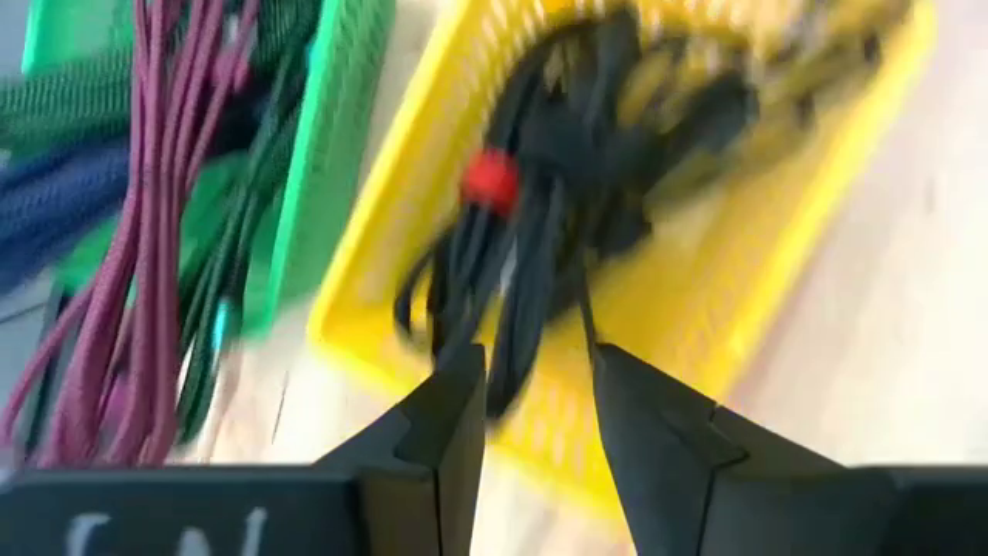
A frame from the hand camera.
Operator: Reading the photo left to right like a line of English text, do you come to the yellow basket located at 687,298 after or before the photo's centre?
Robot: after
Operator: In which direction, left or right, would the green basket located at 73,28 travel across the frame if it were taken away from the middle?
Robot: left
